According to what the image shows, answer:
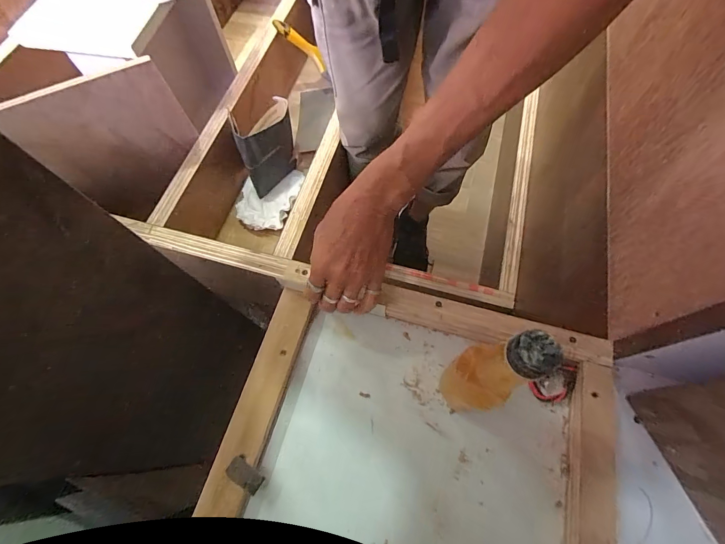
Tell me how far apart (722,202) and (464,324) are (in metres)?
0.245

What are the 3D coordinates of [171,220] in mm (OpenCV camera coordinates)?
(-340, -91, 634)

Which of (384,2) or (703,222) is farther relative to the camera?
(384,2)

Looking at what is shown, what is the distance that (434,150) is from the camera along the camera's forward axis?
12.26 inches

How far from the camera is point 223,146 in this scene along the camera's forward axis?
0.735 m

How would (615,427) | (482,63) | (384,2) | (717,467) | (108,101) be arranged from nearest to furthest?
(482,63)
(717,467)
(615,427)
(384,2)
(108,101)

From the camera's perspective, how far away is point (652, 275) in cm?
36.4

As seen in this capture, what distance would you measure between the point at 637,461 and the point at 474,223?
839mm

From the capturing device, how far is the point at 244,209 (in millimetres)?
799

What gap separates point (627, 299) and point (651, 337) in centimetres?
6.4

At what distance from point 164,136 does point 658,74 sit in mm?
782

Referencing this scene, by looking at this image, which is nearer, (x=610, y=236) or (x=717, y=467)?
(x=717, y=467)

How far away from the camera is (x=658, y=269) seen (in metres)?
0.357

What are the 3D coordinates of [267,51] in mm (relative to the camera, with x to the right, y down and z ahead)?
(-222, -518, 835)

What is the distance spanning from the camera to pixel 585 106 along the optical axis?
2.160ft

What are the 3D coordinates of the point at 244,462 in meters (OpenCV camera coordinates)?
(-0.119, 0.194, 0.361)

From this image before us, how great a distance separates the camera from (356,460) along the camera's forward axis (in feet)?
1.248

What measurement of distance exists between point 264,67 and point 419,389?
0.789 m

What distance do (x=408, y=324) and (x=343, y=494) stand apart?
7.70 inches

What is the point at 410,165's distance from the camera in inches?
12.63

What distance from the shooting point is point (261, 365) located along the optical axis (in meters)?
0.405

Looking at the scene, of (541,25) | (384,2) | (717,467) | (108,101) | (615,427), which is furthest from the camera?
(108,101)

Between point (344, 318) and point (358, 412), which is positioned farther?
point (344, 318)
